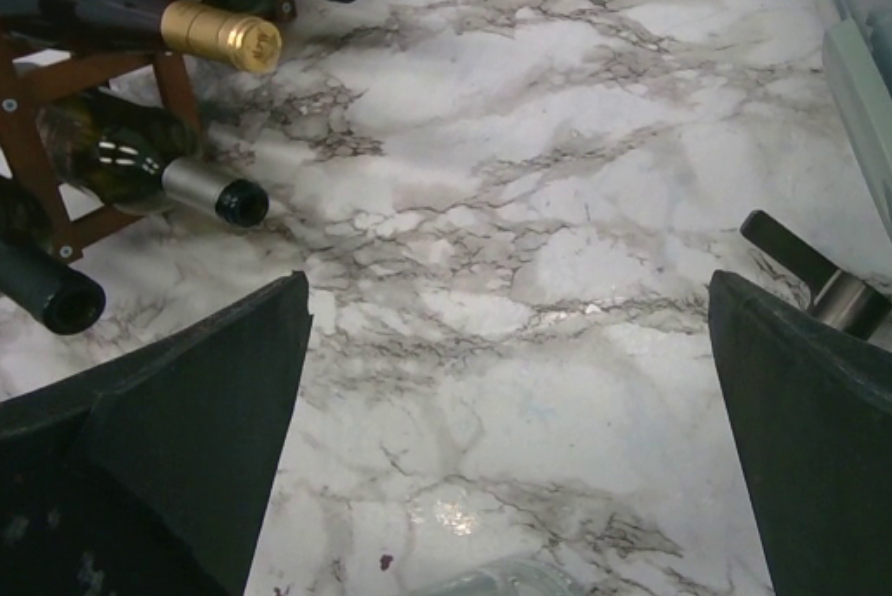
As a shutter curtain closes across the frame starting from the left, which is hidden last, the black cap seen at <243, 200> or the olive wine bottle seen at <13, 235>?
the black cap
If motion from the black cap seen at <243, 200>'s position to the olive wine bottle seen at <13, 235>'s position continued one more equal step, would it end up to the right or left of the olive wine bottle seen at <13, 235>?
left
